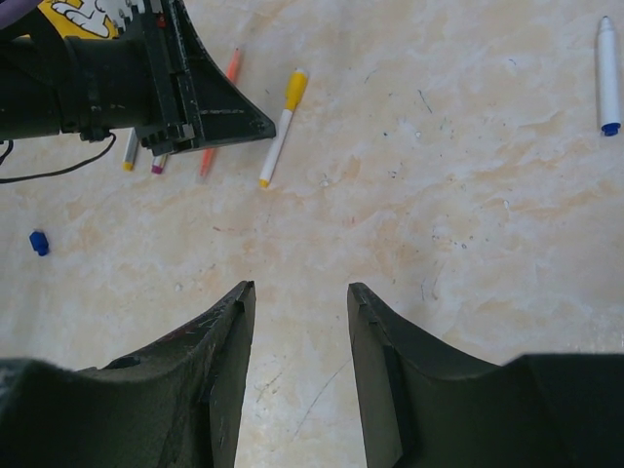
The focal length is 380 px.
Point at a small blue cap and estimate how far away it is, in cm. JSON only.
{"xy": [40, 244], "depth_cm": 45.6}
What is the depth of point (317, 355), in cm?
29.1
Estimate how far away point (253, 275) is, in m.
0.331
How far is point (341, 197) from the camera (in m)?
0.311
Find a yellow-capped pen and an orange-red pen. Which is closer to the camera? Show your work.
Yellow-capped pen: pixel (297, 83), depth ≈ 34.1 cm
Orange-red pen: pixel (235, 63), depth ≈ 39.0 cm
Compare the depths: 34.1 < 39.0
Closer to the camera: yellow-capped pen
